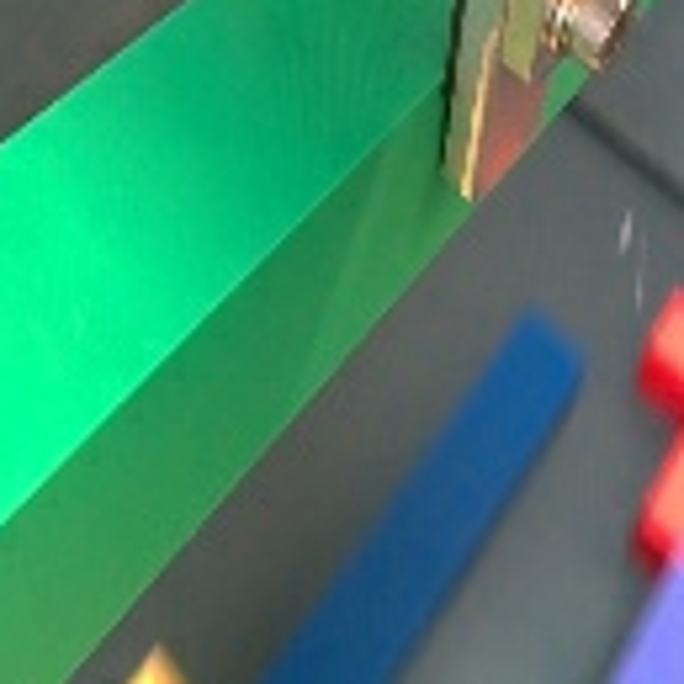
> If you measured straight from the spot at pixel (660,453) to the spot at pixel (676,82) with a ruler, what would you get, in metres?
Approximately 0.174 m.
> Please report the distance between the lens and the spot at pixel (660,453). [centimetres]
Maybe 43.3 cm.
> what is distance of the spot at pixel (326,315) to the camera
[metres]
About 0.150 m.
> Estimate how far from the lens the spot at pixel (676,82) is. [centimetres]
49.0 cm or so.
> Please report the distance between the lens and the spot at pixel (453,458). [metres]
Somewhere near 0.390 m.
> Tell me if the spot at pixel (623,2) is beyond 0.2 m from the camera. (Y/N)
N
